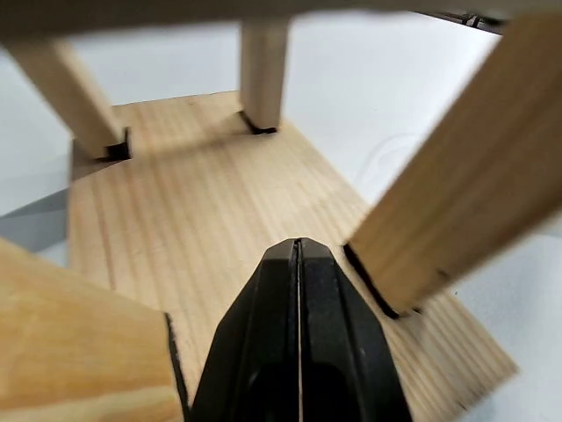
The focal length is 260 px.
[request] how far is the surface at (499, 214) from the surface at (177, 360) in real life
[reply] 11.4 cm
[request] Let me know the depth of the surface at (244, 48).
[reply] 16.6 cm
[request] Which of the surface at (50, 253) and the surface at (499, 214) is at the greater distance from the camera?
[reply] the surface at (50, 253)
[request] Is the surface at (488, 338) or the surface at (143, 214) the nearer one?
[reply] the surface at (488, 338)
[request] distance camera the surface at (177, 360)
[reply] 10.0 cm
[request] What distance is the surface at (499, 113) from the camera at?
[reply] 6.4 cm
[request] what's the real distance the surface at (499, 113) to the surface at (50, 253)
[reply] 19.5 cm
